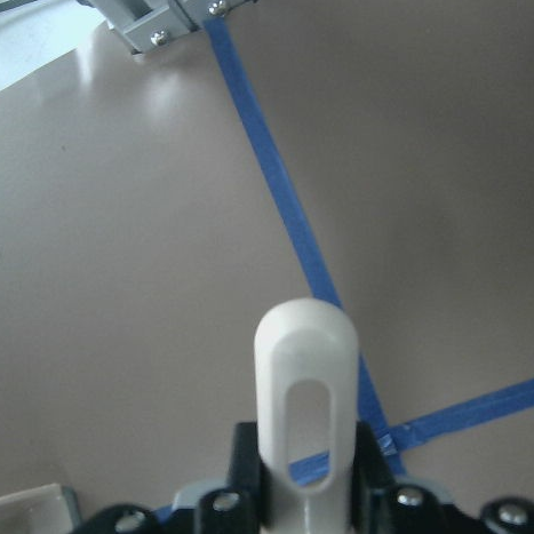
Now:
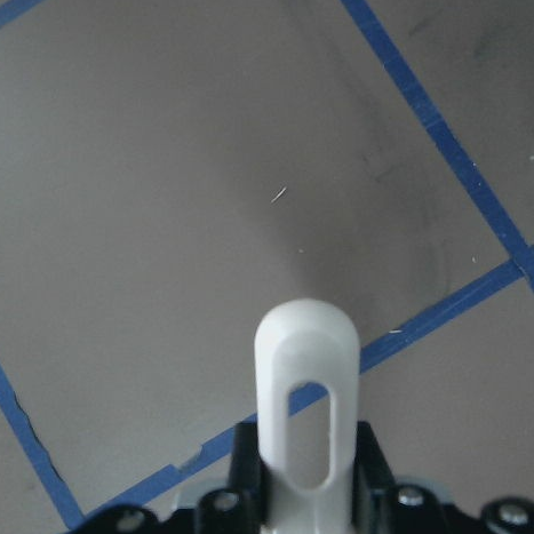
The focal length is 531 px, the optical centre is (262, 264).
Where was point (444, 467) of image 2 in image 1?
out of view
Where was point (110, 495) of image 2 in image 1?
out of view
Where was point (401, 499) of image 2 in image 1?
on the gripper
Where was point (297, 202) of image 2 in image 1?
out of view
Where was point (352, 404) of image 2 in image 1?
moved
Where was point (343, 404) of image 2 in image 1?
moved
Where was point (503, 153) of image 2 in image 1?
out of view
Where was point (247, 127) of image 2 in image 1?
out of view
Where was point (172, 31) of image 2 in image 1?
out of view
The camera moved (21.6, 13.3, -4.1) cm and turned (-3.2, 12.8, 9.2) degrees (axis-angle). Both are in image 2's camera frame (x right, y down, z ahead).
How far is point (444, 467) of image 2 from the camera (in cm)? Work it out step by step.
In image 1: out of view, so can't triangulate
Depth: about 24.4 cm
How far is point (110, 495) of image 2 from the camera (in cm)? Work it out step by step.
In image 1: out of view, so can't triangulate
Depth: about 25.3 cm
